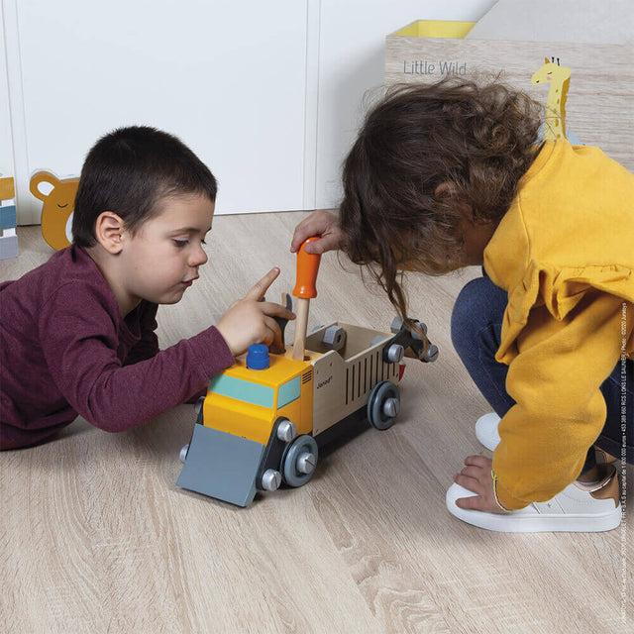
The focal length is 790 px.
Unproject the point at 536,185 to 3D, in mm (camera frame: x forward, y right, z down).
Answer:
(708, 196, -117)

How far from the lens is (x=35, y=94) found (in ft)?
5.98

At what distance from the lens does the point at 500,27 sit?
2014mm

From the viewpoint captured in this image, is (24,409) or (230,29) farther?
(230,29)

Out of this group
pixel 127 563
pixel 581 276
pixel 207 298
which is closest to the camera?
pixel 581 276

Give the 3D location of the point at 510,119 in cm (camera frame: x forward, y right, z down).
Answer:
(77, 19, -19)

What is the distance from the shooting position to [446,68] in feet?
5.80

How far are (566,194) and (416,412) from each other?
51 cm

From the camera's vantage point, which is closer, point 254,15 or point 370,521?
point 370,521

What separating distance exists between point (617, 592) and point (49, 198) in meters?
1.39

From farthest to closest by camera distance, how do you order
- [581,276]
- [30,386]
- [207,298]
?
[207,298] → [30,386] → [581,276]

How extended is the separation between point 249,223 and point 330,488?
3.79 ft

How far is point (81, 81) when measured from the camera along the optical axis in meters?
1.85

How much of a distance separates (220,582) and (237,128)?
143 centimetres

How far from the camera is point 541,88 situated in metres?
1.76

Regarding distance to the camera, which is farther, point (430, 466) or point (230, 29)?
point (230, 29)

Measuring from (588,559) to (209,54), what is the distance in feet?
4.94

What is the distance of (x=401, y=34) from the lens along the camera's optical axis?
2045 mm

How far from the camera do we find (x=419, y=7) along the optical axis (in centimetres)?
208

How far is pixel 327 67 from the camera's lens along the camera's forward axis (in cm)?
202

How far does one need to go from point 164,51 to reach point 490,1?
2.95ft

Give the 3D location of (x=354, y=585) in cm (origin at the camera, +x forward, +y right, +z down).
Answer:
(78, 4, 27)

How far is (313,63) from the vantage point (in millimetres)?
2010
